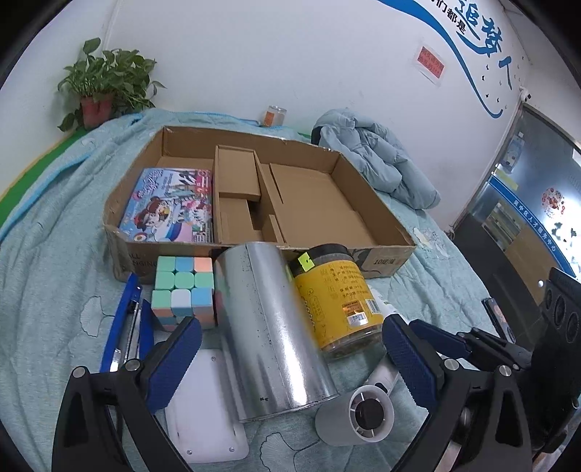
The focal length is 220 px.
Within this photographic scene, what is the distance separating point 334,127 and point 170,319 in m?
0.75

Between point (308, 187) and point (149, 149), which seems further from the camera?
point (308, 187)

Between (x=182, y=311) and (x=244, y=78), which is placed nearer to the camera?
(x=182, y=311)

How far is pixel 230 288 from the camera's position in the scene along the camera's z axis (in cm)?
20.7

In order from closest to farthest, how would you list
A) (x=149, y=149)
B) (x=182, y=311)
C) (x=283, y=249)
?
(x=182, y=311), (x=283, y=249), (x=149, y=149)

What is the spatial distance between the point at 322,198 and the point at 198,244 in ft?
1.16

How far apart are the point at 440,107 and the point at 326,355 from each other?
1.82m

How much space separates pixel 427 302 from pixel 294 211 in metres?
0.32

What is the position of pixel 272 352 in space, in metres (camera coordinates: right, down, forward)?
(-0.015, 0.082, 0.167)

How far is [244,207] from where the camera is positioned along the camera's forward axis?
35.1 cm

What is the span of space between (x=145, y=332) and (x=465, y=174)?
8.687 feet

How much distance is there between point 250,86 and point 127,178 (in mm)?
905

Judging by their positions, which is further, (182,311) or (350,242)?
(350,242)

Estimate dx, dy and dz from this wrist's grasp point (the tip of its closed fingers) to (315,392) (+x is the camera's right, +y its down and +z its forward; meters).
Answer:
(0.019, 0.074, 0.016)

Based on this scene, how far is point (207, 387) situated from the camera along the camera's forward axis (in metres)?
0.17

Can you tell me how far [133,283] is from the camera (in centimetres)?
19.7

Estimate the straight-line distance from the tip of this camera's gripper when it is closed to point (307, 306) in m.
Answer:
0.11

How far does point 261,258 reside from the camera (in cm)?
22.9

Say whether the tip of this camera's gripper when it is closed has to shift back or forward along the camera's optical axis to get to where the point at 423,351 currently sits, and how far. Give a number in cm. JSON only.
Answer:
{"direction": "back", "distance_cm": 5.6}

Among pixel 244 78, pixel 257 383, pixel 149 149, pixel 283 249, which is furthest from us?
pixel 244 78

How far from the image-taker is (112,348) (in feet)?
0.45

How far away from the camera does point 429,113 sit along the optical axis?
1.15 meters

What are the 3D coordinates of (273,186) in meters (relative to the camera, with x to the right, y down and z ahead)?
(-0.037, -0.140, 0.474)

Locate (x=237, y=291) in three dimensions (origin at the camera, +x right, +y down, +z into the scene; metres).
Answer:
(-0.050, 0.038, 0.204)

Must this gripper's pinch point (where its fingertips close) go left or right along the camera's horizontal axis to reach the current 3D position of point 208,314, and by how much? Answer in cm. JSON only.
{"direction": "left", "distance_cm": 8.2}

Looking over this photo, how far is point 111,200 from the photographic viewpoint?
0.694ft

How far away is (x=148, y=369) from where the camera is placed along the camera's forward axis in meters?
0.06
